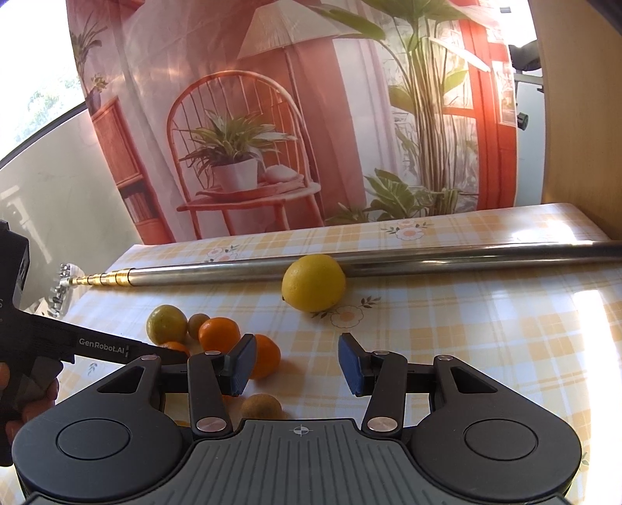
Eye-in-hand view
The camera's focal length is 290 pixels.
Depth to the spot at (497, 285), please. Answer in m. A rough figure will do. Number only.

0.24

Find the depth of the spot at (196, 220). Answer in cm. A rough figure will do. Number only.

89

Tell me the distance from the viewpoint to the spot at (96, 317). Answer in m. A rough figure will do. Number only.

0.38

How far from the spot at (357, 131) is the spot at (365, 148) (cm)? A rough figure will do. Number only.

5

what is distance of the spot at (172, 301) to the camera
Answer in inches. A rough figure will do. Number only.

15

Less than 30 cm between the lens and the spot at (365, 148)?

No.

